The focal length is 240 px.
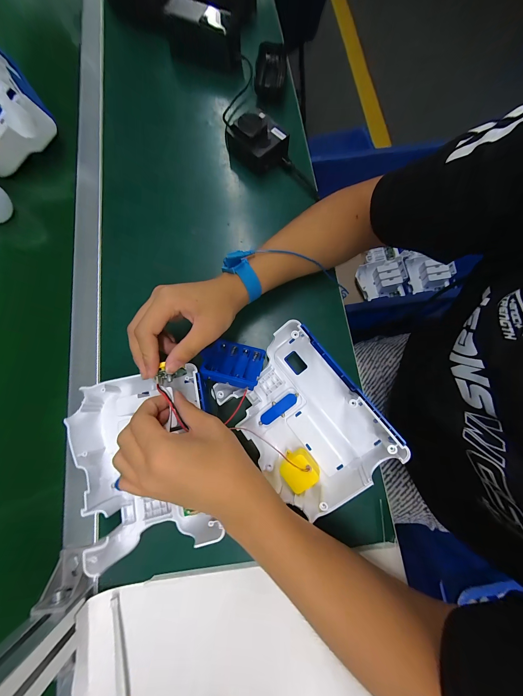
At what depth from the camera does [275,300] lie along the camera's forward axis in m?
0.351

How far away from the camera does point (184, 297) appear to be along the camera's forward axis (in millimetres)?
244

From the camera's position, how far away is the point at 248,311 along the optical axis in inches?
13.48

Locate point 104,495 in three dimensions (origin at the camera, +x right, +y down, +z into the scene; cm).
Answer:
(-17.2, 16.2, 26.5)

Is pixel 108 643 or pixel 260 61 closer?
pixel 108 643

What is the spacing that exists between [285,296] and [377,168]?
57.1cm

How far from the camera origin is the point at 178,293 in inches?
9.52

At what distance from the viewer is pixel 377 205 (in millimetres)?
303

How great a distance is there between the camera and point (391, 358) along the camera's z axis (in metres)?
0.490

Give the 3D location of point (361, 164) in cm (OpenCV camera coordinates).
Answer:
(25.7, -47.4, 62.4)

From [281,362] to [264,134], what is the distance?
0.361m

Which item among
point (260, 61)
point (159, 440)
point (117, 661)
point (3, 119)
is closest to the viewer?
point (159, 440)

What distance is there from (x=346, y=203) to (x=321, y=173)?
395 mm

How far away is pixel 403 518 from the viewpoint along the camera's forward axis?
46.1cm

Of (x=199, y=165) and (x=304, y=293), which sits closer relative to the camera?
(x=304, y=293)

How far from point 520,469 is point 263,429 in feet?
0.779

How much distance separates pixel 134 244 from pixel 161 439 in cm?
32.4

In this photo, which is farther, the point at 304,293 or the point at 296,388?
the point at 304,293

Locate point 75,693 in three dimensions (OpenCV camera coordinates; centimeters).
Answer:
(-18.5, 34.4, 24.1)

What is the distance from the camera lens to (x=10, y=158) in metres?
0.379

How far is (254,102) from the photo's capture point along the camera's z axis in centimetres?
44.5

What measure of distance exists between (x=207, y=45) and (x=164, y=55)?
0.138 metres

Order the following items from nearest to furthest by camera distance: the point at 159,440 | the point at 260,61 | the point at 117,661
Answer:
the point at 159,440
the point at 117,661
the point at 260,61
